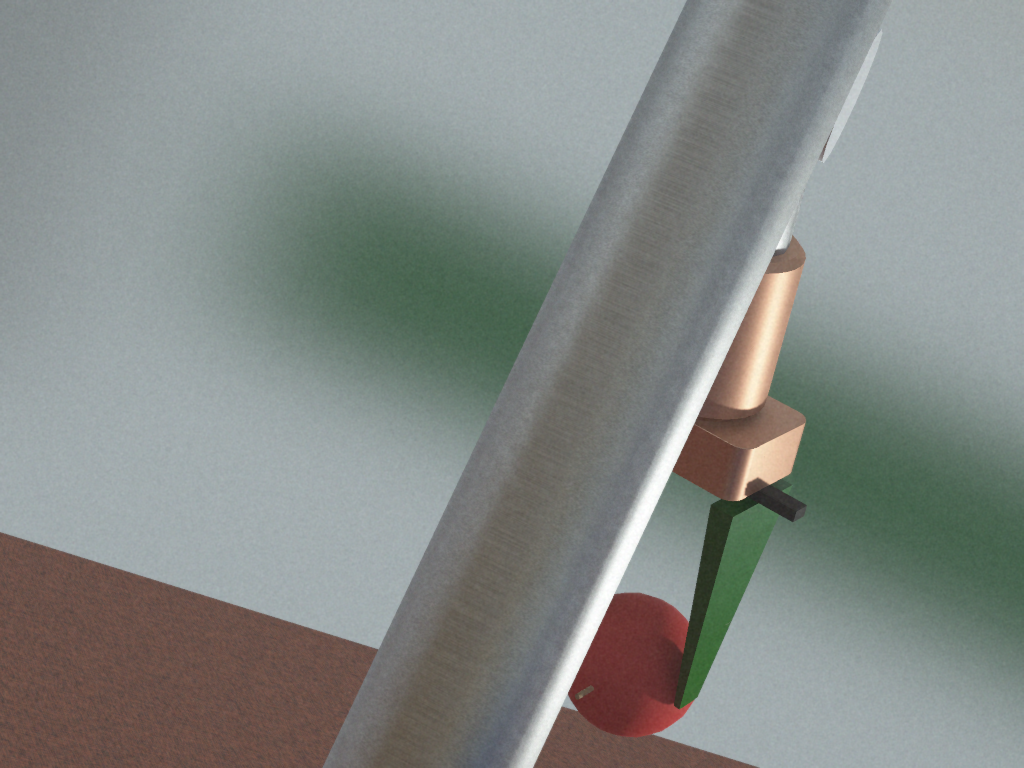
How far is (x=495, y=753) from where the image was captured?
427 millimetres

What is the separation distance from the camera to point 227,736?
13.304ft

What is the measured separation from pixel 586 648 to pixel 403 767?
0.153 feet

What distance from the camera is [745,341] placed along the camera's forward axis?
2.621 feet

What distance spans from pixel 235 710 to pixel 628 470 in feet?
12.812

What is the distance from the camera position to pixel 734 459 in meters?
0.806

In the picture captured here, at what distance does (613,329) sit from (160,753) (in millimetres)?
3505

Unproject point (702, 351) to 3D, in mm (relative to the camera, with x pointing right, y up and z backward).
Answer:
(40, 7, -435)

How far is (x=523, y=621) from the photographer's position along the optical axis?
42.6 centimetres

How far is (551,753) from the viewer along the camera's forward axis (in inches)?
195.26

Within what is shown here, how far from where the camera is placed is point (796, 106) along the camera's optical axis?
1.427ft

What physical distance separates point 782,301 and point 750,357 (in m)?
0.025

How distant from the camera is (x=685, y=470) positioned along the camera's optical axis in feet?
2.697

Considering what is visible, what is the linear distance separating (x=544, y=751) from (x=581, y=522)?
15.100ft

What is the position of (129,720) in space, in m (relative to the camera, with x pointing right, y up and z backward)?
(-0.724, -0.637, -3.901)

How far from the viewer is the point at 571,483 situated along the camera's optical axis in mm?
427

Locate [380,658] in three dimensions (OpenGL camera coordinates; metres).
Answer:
(-0.028, -0.058, -0.439)
